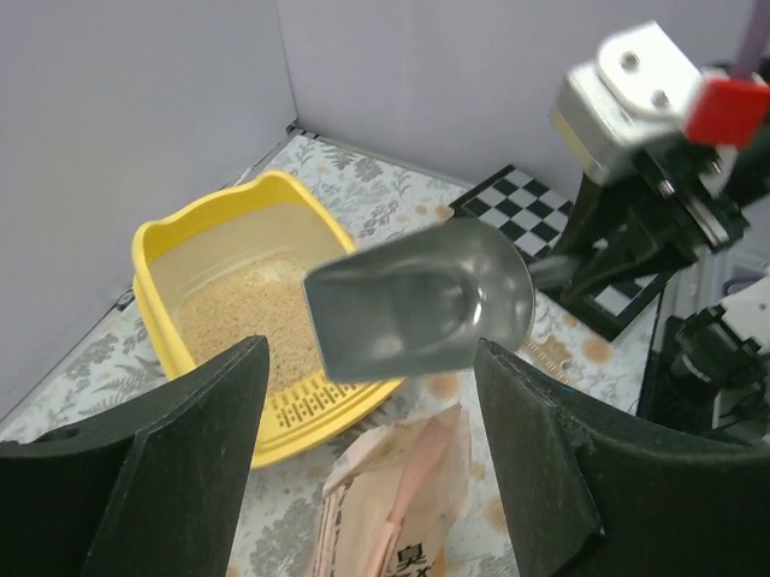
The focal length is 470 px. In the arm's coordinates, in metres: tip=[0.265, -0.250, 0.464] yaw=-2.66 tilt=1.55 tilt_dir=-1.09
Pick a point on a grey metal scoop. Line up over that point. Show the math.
Grey metal scoop: pixel (404, 307)
Where the gripper would land: (372, 511)
Gap right in the image ≈ 0.016 m
Gap up in the image ≈ 0.072 m
Image right, in the arm's axes = (cos(yaw), sin(yaw)) = (cos(-2.66), sin(-2.66)) = (-0.886, -0.463)
Image up, in the arm's axes = (-sin(yaw), cos(yaw)) = (0.463, -0.886)
Move = gap right × image right + gap up × image up = 0.016 × (-0.886, -0.463) + 0.072 × (0.463, -0.886) = (0.019, -0.071) m
Target = tip + move = (0.265, -0.250) + (0.019, -0.071) = (0.284, -0.321) m
Length of the move = √(0.019² + (-0.071)²) = 0.073 m
Lined up before the move (within 0.02 m)? 0.073 ≥ 0.02, so no
